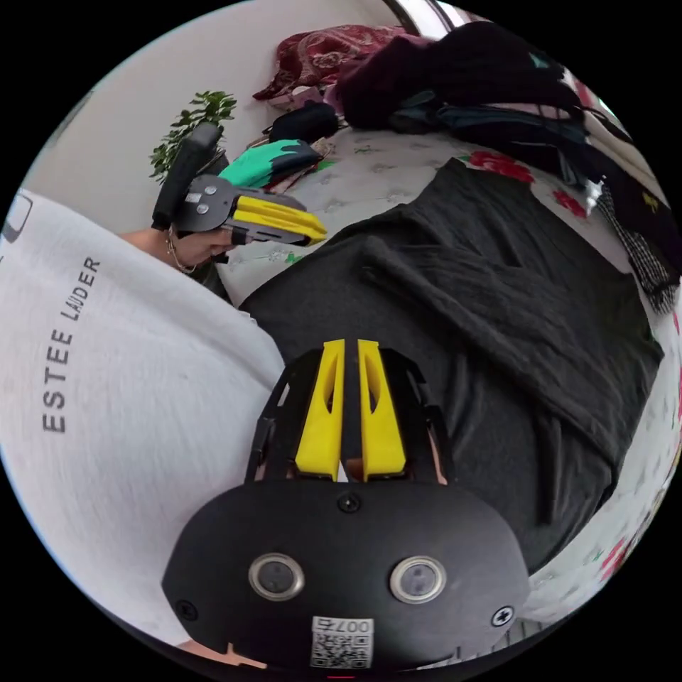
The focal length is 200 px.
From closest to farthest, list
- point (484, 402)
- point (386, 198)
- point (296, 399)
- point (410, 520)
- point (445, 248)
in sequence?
1. point (410, 520)
2. point (296, 399)
3. point (484, 402)
4. point (445, 248)
5. point (386, 198)

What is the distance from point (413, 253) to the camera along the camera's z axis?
20.5 centimetres

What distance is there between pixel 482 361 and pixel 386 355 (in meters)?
0.115

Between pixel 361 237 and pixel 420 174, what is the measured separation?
0.619ft

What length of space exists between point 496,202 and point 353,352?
29.8 cm

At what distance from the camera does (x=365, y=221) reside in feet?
0.794

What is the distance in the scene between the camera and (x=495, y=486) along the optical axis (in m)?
0.116

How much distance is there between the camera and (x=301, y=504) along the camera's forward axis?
1.70 inches

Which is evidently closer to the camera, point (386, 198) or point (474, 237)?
point (474, 237)

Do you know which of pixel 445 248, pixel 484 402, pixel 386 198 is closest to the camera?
pixel 484 402

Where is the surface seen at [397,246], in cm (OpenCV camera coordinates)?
(6.6, -12.0, 21.6)

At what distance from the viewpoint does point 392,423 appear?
7.0 centimetres

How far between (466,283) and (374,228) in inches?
5.61

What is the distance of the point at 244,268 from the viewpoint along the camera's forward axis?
0.323m

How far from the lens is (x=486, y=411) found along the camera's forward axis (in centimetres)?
14.0

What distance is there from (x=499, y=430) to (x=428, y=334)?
11.1 centimetres

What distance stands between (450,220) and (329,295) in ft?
0.600

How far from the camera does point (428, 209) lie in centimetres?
20.6

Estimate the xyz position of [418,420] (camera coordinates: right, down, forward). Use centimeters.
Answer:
(2.9, 2.8, 7.0)

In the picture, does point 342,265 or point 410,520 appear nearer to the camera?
point 410,520

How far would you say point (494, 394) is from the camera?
0.465ft

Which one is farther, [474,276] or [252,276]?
[252,276]

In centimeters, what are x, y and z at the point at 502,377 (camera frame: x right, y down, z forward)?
(14.3, 2.7, 14.3)
